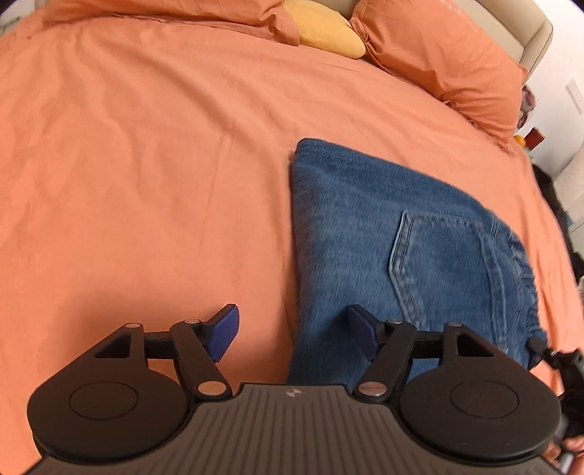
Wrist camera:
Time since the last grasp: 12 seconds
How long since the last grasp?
12 seconds
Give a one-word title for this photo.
Bedding
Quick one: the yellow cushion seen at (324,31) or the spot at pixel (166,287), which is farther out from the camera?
The yellow cushion seen at (324,31).
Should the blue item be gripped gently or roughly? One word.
Gently
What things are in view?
Blue cushion-like item, orange fabric, pillows, black gripper
